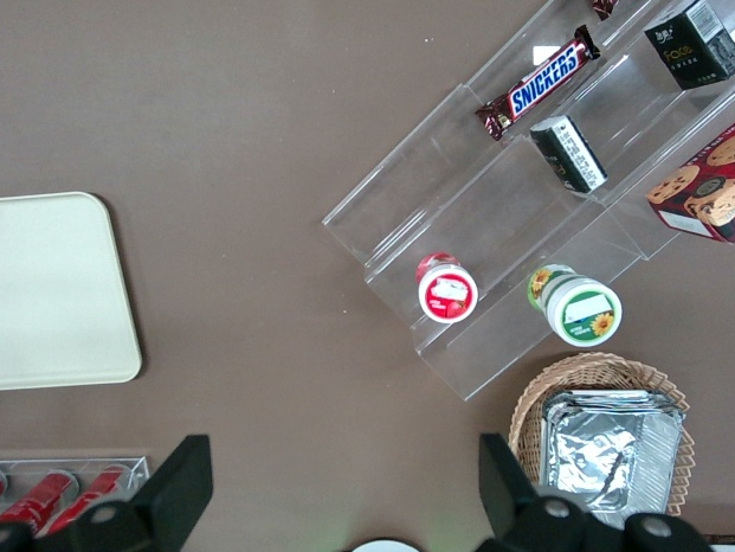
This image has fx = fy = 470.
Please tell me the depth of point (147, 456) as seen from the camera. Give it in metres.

0.70

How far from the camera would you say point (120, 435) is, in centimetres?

69

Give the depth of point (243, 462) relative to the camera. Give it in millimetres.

689

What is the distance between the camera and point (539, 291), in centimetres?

41

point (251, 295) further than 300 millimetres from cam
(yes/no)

yes

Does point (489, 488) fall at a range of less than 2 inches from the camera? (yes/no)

no

